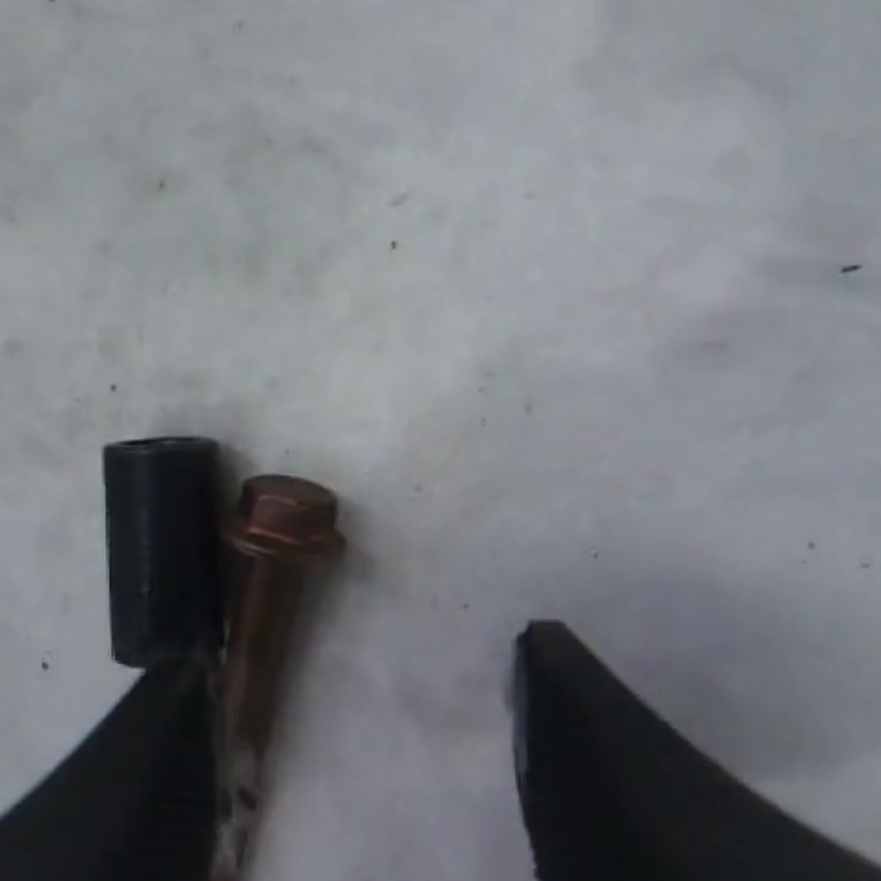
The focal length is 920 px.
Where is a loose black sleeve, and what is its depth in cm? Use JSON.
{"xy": [163, 549], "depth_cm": 13.7}
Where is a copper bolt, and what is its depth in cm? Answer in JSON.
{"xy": [265, 621], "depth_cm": 14.1}
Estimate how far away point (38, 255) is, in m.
0.15
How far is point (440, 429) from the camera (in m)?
0.15
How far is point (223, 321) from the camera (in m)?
0.15
